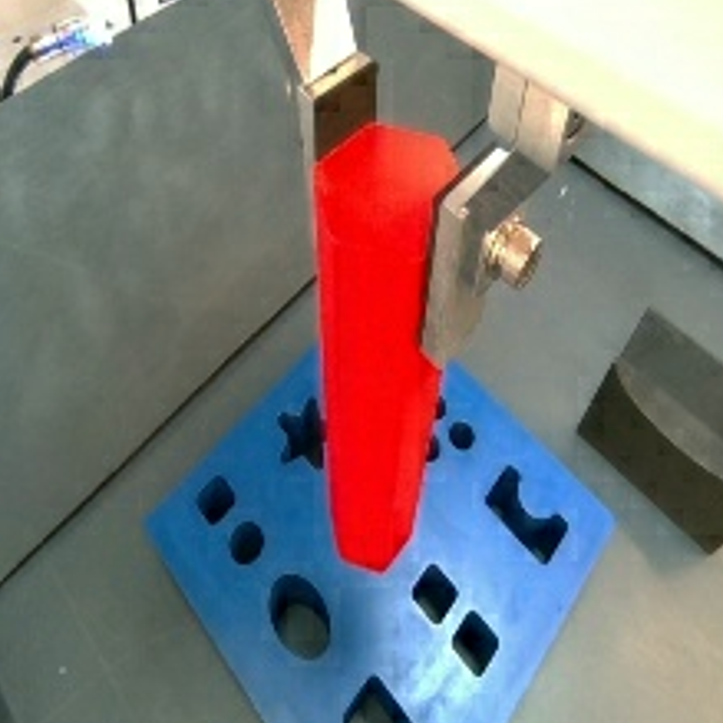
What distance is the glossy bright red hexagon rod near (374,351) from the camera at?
14.8 centimetres
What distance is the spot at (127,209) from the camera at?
40.0 centimetres
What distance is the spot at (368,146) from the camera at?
14.6 centimetres
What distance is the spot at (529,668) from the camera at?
30.9 centimetres
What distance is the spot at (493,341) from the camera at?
48.4 centimetres
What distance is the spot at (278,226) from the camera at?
48.1 centimetres
